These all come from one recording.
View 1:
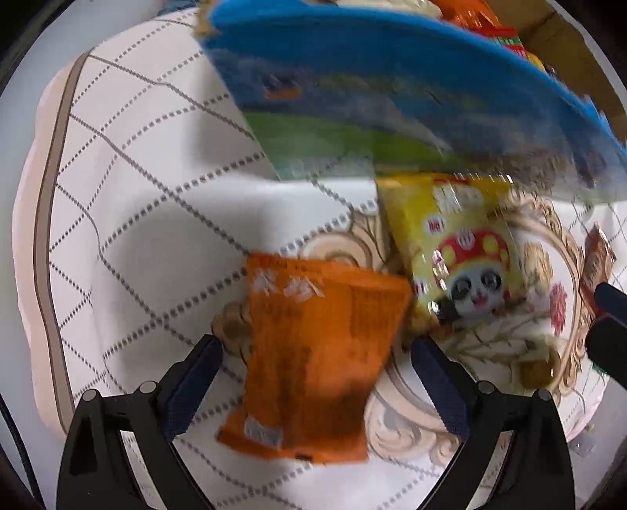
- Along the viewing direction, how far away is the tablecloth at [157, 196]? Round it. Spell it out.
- Eleven centimetres.
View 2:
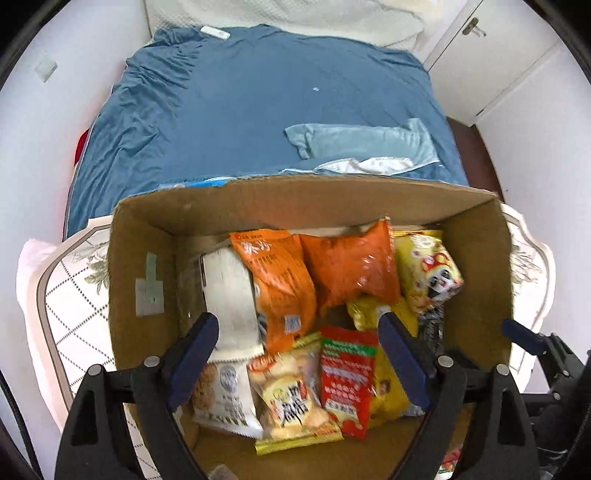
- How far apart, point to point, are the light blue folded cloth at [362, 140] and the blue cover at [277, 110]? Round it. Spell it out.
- Thirty centimetres.
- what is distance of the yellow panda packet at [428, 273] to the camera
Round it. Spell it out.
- Nineteen centimetres.
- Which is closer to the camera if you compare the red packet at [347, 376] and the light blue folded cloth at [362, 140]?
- The red packet.
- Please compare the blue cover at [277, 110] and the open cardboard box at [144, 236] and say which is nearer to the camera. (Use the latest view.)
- The open cardboard box.
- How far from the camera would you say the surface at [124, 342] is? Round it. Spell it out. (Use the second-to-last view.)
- Eleven centimetres.
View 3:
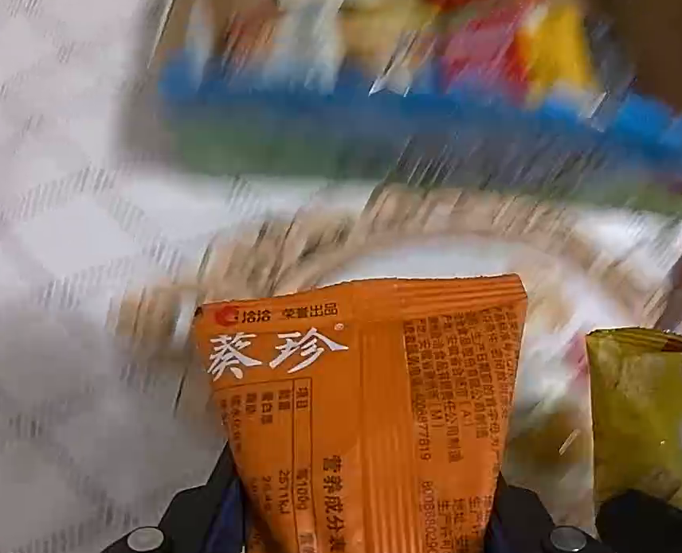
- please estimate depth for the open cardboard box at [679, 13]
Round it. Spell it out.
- Twenty-six centimetres.
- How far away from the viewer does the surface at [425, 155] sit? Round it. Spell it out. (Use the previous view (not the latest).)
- Fifty-one centimetres.
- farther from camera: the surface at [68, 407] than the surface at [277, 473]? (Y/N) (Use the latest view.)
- Y.
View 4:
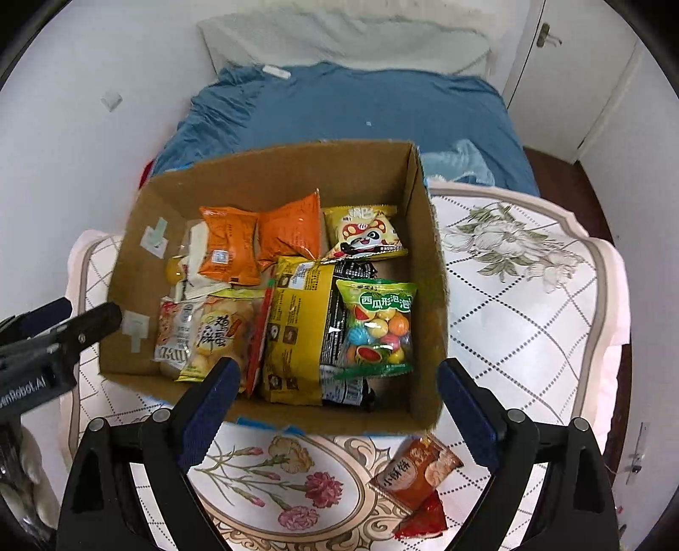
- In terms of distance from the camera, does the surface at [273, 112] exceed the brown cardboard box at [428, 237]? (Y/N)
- Y.
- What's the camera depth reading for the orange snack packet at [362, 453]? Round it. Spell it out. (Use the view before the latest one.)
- Nine centimetres.
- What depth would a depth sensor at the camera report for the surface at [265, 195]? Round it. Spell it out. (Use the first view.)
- Twelve centimetres.
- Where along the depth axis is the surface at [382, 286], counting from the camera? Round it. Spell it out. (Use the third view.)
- Eleven centimetres.
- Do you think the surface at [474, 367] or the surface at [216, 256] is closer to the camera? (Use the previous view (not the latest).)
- The surface at [474, 367].
